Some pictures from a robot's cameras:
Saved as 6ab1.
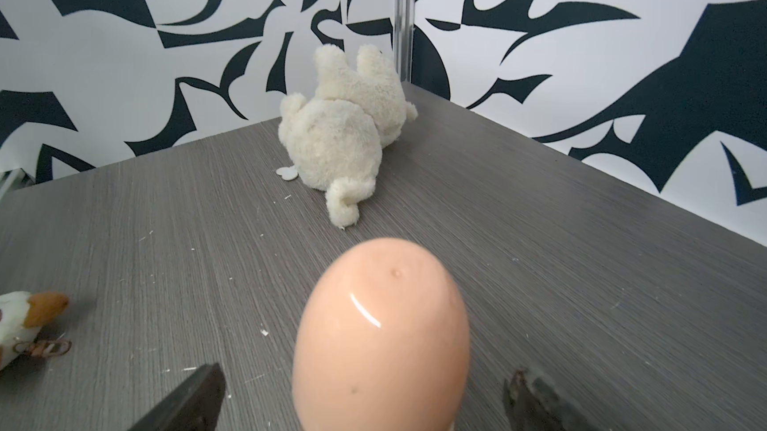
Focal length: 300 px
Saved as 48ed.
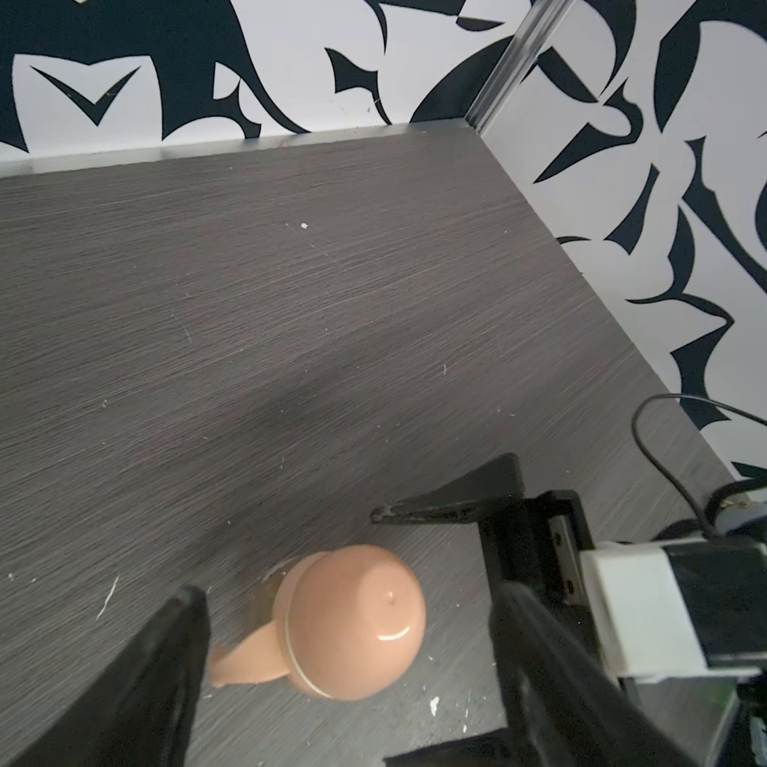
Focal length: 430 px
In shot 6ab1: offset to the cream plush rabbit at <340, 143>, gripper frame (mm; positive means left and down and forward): 38, -4, 253
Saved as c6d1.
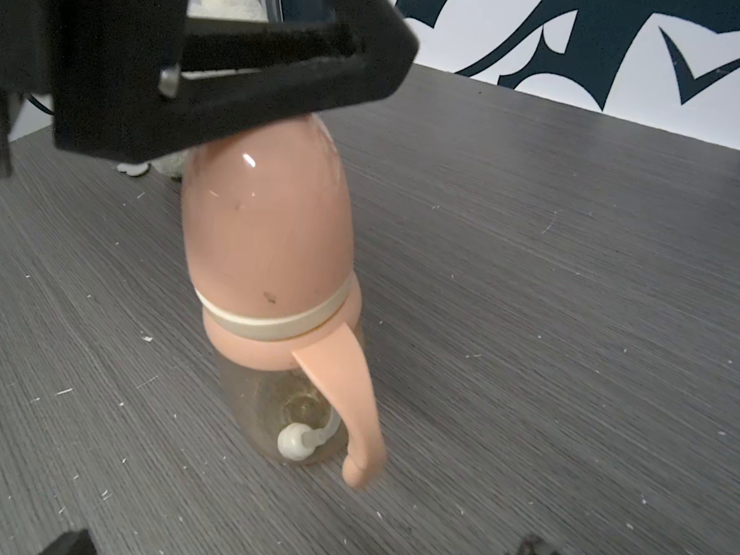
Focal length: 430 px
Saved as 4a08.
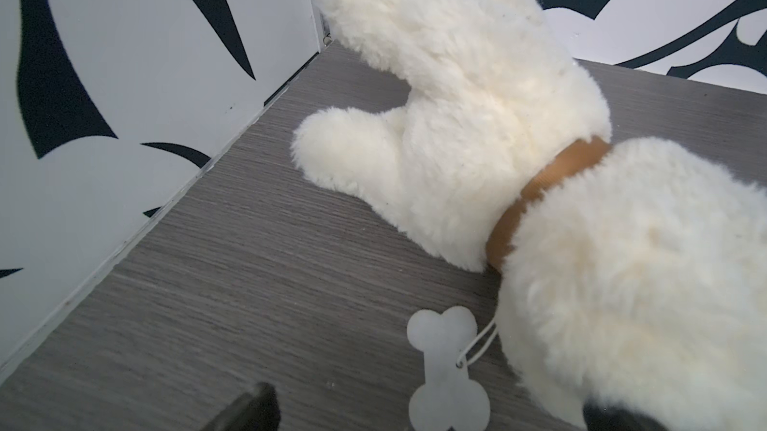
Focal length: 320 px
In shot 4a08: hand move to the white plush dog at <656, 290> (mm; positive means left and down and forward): -52, -42, -4
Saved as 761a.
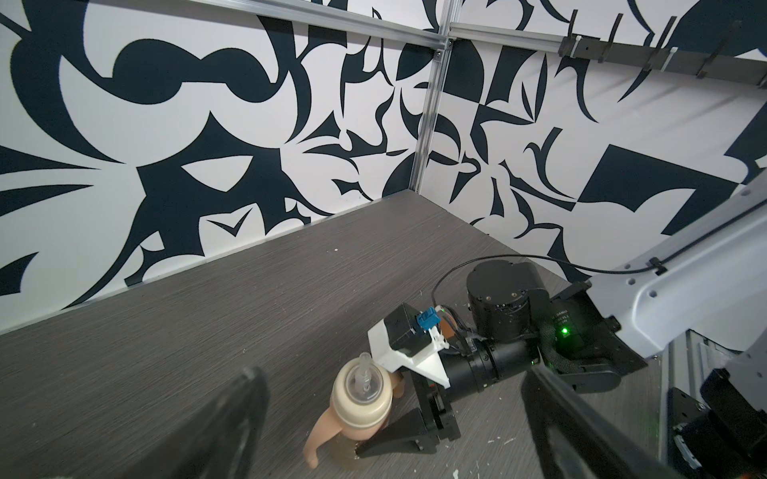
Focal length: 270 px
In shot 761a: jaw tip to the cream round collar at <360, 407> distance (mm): 183
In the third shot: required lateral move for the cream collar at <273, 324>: left
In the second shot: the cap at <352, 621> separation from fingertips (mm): 106
